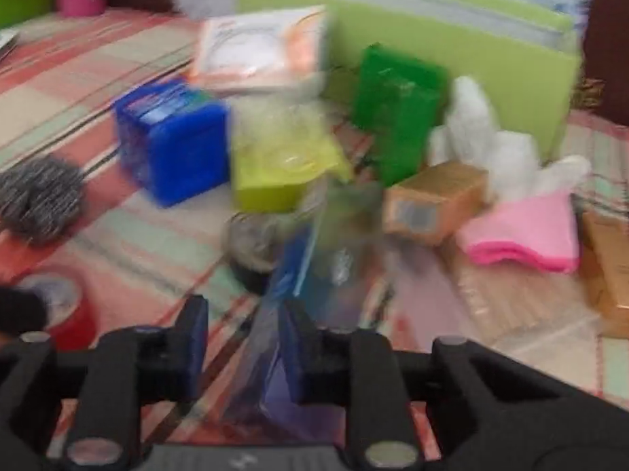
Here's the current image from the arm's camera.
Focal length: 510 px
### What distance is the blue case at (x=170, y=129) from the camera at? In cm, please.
about 27.1 centimetres

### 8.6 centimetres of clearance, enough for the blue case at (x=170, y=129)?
yes

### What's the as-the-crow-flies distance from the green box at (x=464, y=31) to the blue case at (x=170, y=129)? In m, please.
about 0.213 metres

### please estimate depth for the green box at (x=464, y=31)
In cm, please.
about 31.7 centimetres

